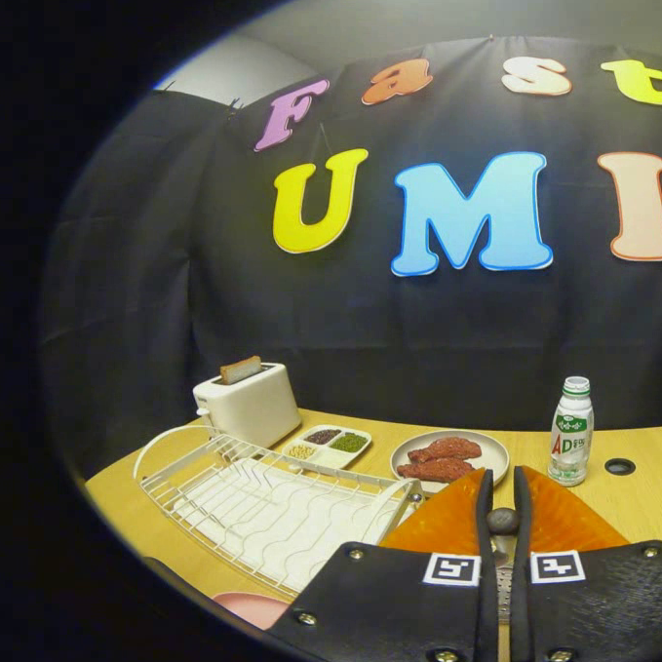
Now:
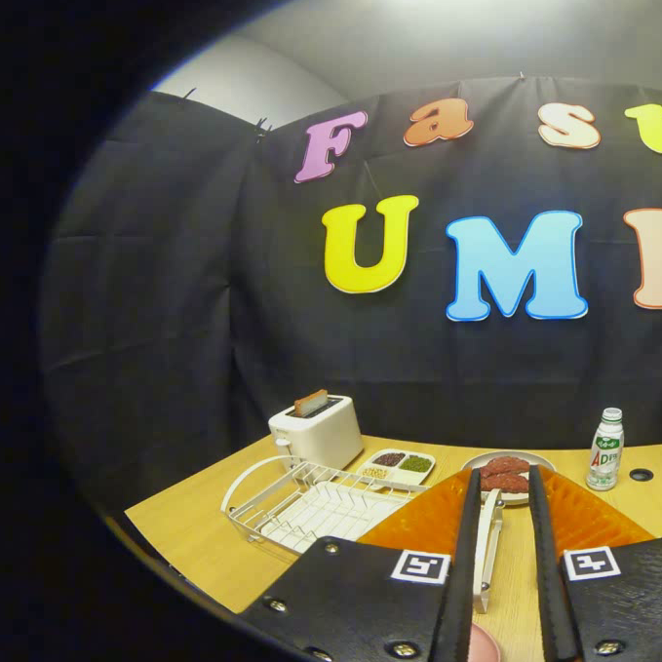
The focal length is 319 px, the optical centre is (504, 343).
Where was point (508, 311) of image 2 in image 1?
[459, 262]
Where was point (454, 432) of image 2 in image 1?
[401, 407]
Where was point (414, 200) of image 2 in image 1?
[364, 153]
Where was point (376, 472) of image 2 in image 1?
[304, 450]
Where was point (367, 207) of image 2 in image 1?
[316, 164]
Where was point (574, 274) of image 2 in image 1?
[536, 218]
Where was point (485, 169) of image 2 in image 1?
[441, 117]
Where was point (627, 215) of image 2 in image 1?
[601, 158]
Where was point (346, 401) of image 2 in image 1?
[278, 368]
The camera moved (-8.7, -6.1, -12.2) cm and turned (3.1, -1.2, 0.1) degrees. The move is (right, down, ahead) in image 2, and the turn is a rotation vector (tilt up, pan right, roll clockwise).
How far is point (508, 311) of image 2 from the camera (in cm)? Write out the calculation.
Same point in image 1: (459, 262)
Lens distortion: too large to triangulate
Depth by eye: about 74.3 cm
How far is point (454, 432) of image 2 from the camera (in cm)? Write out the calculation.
Same point in image 1: (401, 407)
Lens distortion: too large to triangulate
Depth by eye: about 79.2 cm
